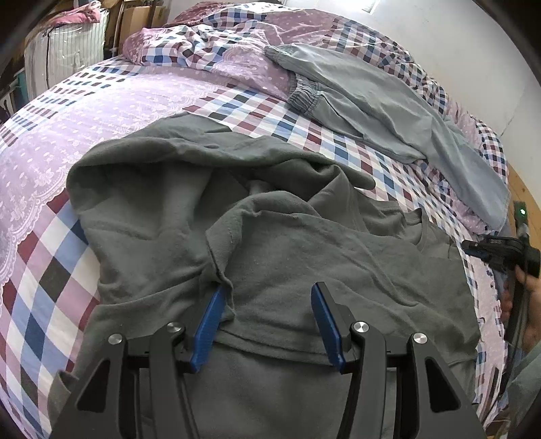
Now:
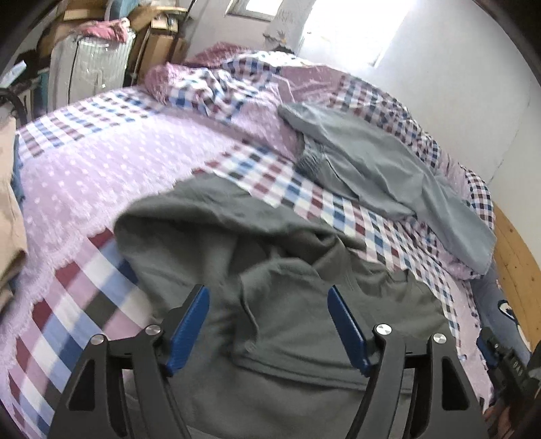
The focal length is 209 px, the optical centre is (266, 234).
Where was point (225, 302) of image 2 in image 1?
[188, 255]
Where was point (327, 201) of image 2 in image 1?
[326, 138]
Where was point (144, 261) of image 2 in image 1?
[95, 216]
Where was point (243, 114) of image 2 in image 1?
[227, 59]
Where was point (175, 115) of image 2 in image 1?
[154, 73]
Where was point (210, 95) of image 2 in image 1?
[190, 47]
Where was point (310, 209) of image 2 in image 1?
[306, 145]
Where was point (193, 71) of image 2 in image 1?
[171, 29]
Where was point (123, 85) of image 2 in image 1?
[102, 60]
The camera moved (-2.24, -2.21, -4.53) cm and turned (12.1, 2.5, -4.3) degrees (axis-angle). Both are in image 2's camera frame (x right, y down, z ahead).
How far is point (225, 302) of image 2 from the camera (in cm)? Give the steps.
In image 1: (188, 255)
Lens distortion: small
With the camera's turn undone = (188, 255) rotated by (-12.1, -2.5, 4.3) degrees = (171, 295)
Parallax in x = 171 - 225 = -54 px
Pixels from centre = 171 - 266 = -95 px
Depth = (focal length × move right - pixels from centre × move ahead) / parallax = (209 × (-2.24) - (-95) × (-4.53)) / (-54) = (-468.16 - 430.35) / (-54) = -898.51 / (-54) = 16.6 cm
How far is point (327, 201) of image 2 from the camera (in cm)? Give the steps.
In image 1: (326, 138)
Lens distortion: too large to triangulate
Depth by eye ≈ 41.1 cm
